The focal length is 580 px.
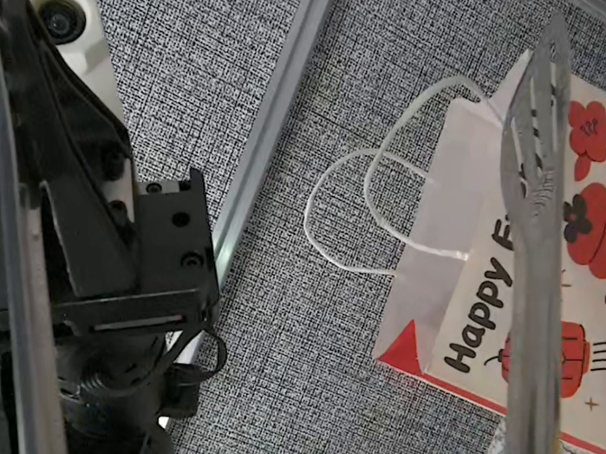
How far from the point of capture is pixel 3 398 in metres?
0.240

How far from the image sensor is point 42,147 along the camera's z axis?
5.58 inches

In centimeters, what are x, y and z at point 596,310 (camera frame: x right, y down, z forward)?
(18.7, 5.1, 36.4)

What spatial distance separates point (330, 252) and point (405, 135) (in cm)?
16.4

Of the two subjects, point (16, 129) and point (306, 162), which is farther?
point (306, 162)

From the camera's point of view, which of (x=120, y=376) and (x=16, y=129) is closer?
(x=16, y=129)

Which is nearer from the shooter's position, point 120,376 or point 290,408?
point 120,376

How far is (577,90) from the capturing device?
39.0 cm

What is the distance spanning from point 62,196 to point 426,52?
0.661m

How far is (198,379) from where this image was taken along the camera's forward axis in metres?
0.278

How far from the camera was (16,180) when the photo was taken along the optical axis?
13.5cm

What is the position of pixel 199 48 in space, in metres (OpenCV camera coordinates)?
(-0.117, -0.186, 0.695)

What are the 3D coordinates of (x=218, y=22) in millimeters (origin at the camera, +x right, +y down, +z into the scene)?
(-96, -213, 699)

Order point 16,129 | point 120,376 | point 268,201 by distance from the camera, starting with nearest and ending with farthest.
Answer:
1. point 16,129
2. point 120,376
3. point 268,201

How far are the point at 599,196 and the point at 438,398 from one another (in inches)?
16.99

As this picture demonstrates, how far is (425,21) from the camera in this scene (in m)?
0.744

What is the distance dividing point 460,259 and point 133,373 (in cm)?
21.7

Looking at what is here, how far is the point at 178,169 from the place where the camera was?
690 millimetres

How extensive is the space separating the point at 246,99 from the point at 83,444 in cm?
49.6

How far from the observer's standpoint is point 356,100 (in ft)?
2.392

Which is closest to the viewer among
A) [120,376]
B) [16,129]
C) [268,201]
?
[16,129]

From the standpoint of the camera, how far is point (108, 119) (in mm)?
187

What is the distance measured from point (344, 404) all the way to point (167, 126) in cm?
38.0
